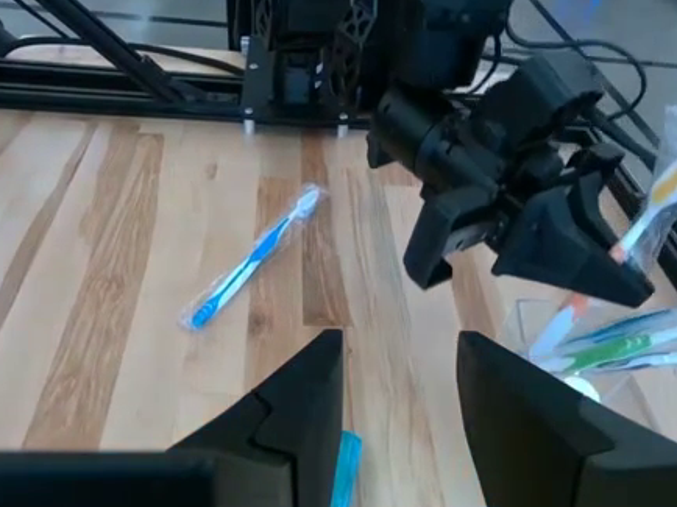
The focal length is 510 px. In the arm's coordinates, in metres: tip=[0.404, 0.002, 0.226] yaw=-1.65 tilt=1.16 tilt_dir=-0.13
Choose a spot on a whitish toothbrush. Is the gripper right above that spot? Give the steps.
Whitish toothbrush: at (233, 283)
Where the gripper would land: below the picture
Offset right in the picture ≈ -0.084 m
Offset up in the picture ≈ 0.221 m
Picture right, in the arm's axes = (cos(yaw), sin(yaw)) = (cos(-1.65), sin(-1.65)) = (-0.079, -0.997)
Picture up, in the arm's axes = (-sin(yaw), cos(yaw)) = (0.997, -0.079)
Move = offset right × picture right + offset up × picture up = -0.084 × (-0.079, -0.997) + 0.221 × (0.997, -0.079) = (0.227, 0.066) m
New position = tip + move = (0.404, 0.002) + (0.227, 0.066) = (0.631, 0.068) m
Length of the move = √(0.227² + 0.066²) = 0.236 m
Lined up (within 0.02 m)? 0.236 ≥ 0.02, so no
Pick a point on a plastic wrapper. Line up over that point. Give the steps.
Plastic wrapper: at (278, 236)
Where the gripper would land: below the picture
Offset right in the picture ≈ -0.053 m
Offset up in the picture ≈ 0.278 m
Picture right, in the arm's axes = (cos(yaw), sin(yaw)) = (cos(-1.65), sin(-1.65)) = (-0.079, -0.997)
Picture up, in the arm's axes = (-sin(yaw), cos(yaw)) = (0.997, -0.079)
Move = offset right × picture right + offset up × picture up = -0.053 × (-0.079, -0.997) + 0.278 × (0.997, -0.079) = (0.281, 0.031) m
New position = tip + move = (0.404, 0.002) + (0.281, 0.031) = (0.685, 0.033) m
Length of the move = √(0.281² + 0.031²) = 0.283 m
Lined up before moving (within 0.02 m)? 0.283 ≥ 0.02, so no
